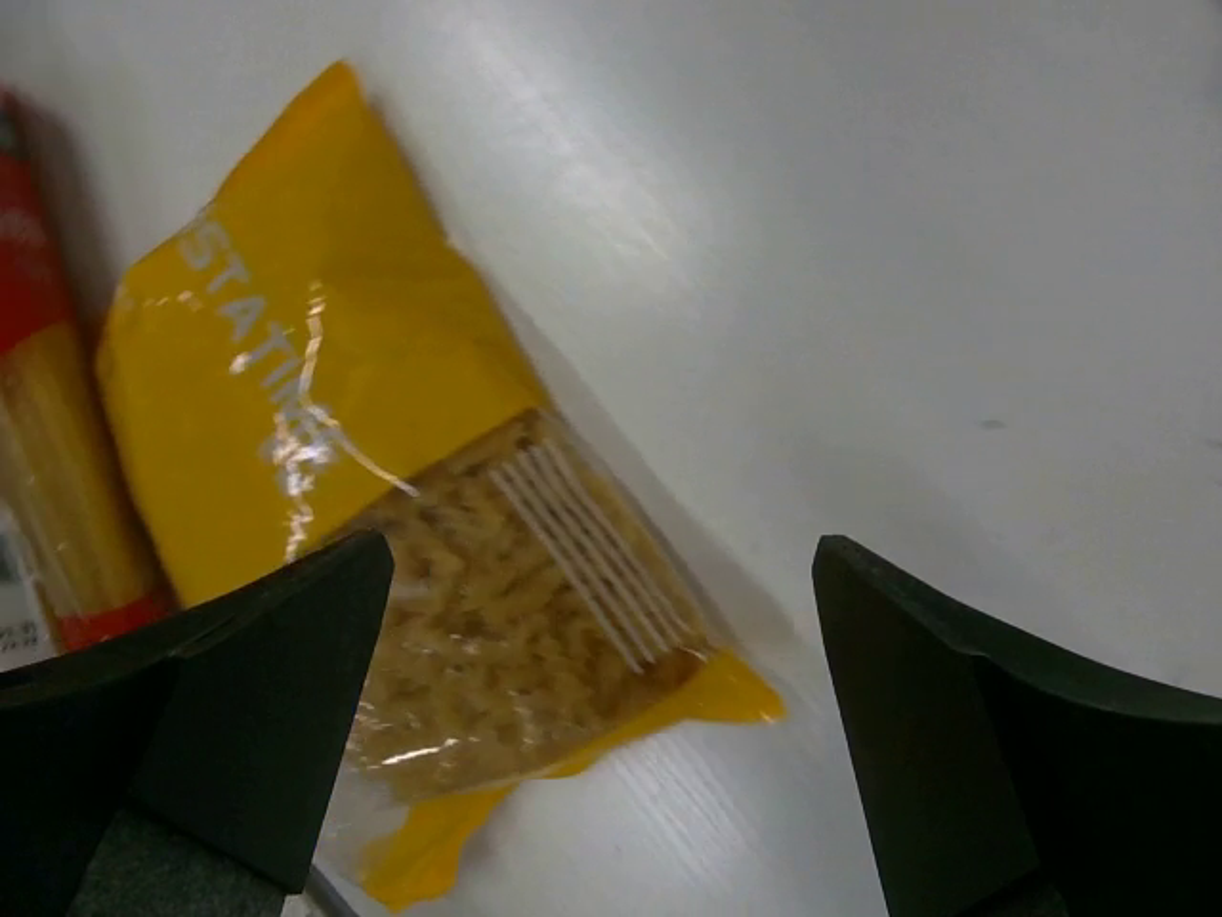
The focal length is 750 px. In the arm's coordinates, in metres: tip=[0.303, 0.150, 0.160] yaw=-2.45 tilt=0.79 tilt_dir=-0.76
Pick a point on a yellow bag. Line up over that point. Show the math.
Yellow bag: at (316, 377)
Spot straight below the gripper: (658, 469)
Offset right in the image ≈ -0.111 m
Offset up in the image ≈ 0.035 m
Image right, in the arm's axes = (cos(yaw), sin(yaw)) = (cos(-2.45), sin(-2.45)) = (-0.770, -0.638)
Image up, in the arm's axes = (-sin(yaw), cos(yaw)) = (0.638, -0.770)
Move = offset right × image right + offset up × image up = -0.111 × (-0.770, -0.638) + 0.035 × (0.638, -0.770) = (0.108, 0.044) m
Goal = tip + move = (0.303, 0.150) + (0.108, 0.044) = (0.411, 0.194) m
Distance to move = √(0.108² + 0.044²) = 0.117 m
Lined up to begin with (within 0.02 m)? 0.117 ≥ 0.02, so no
